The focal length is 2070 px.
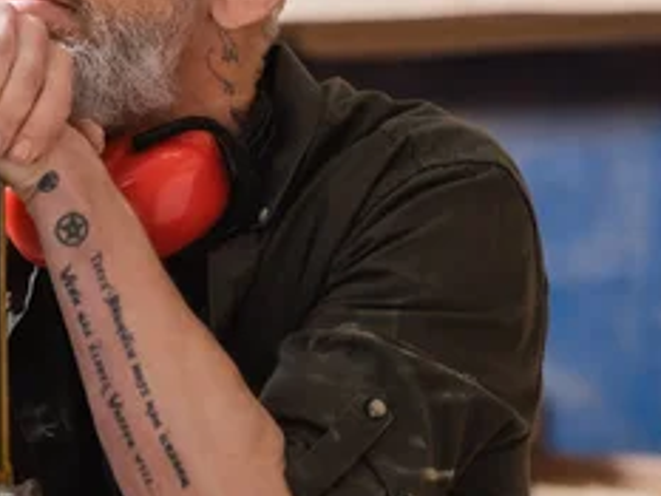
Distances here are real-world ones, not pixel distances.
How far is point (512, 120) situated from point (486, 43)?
0.64ft

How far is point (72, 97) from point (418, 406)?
40 cm

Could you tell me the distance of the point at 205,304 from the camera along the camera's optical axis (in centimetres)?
194

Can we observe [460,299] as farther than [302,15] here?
No

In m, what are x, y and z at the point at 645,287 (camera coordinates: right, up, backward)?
(0.65, -0.08, -4.23)

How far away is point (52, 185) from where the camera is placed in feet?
5.37

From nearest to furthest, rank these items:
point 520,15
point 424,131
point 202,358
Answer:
point 202,358 < point 424,131 < point 520,15

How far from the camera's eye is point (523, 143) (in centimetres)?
428

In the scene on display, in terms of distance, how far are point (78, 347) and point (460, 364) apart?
0.34 m

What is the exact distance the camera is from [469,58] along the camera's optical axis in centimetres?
433

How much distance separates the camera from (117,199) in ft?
5.46

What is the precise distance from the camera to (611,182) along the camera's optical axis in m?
4.24

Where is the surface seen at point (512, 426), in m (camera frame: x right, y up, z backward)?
(0.17, -0.16, -1.89)

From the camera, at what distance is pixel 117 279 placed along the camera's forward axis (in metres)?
1.63

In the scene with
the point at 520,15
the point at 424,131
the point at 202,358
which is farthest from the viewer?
the point at 520,15

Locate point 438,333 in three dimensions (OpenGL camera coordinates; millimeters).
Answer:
(92, -72, -1761)

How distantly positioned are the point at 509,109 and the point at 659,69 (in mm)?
325

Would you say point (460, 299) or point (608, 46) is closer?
point (460, 299)

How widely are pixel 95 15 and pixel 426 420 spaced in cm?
55

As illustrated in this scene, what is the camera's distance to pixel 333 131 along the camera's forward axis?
199cm

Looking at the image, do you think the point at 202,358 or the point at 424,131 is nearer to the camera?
the point at 202,358

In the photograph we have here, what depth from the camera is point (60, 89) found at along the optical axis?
64.0 inches

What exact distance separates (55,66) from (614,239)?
2.73 metres
